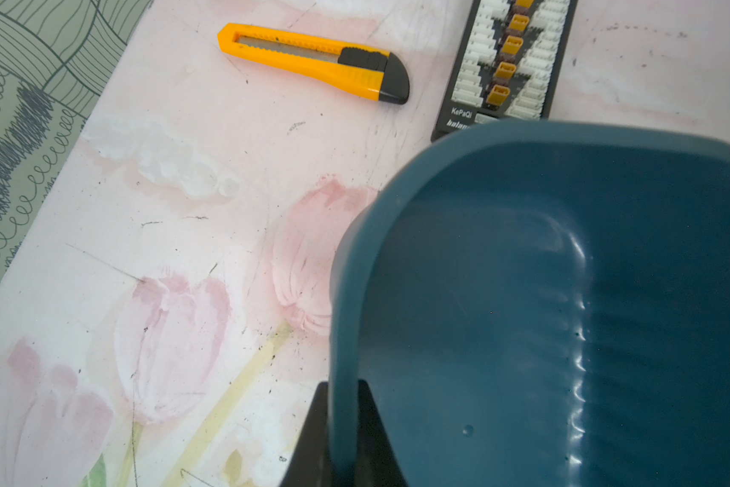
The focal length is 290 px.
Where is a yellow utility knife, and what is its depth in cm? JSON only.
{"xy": [365, 70], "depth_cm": 20.8}
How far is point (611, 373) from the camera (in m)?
0.150
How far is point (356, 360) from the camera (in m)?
0.067
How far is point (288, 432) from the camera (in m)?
0.189
